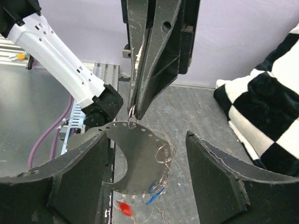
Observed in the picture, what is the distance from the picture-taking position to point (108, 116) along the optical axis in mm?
441

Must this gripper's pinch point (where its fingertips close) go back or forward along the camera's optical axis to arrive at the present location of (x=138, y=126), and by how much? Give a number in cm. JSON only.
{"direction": "forward", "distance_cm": 3.5}

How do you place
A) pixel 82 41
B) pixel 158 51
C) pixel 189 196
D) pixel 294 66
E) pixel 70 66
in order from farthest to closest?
pixel 82 41
pixel 294 66
pixel 189 196
pixel 70 66
pixel 158 51

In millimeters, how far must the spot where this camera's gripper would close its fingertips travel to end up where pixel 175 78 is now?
93

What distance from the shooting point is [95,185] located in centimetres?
11.0

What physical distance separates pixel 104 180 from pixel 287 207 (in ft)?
1.54

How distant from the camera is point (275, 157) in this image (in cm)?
53.1

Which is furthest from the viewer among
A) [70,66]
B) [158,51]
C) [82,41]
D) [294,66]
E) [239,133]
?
[82,41]

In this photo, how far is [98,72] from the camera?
0.72 m

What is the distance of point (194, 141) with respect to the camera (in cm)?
11.8

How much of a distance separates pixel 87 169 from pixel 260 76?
0.60 meters

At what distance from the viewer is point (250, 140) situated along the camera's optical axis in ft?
1.93

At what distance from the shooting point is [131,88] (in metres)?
0.17

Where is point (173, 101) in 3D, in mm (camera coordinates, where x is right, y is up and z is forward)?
(82, 34, 690)

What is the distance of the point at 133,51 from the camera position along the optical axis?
17.6cm

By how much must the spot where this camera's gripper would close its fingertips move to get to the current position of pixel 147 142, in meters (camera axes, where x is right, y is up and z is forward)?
(0.000, -0.010, 0.037)

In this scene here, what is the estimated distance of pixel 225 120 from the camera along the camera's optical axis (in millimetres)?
674

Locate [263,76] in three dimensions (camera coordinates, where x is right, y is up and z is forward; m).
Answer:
(0.320, 0.099, 0.567)

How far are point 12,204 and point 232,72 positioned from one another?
87.4 centimetres

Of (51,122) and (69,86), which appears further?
(51,122)

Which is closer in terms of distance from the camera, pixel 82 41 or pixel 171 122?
pixel 171 122

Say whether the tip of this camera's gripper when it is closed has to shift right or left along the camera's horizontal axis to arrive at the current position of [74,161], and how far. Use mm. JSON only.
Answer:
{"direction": "left", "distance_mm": 30}

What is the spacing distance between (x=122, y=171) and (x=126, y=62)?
0.42 m

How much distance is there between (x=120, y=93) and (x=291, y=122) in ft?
1.62

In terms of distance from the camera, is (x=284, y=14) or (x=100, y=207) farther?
(x=284, y=14)

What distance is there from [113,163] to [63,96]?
0.878 ft

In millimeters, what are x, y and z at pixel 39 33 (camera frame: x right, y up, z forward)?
(-203, 144, 369)
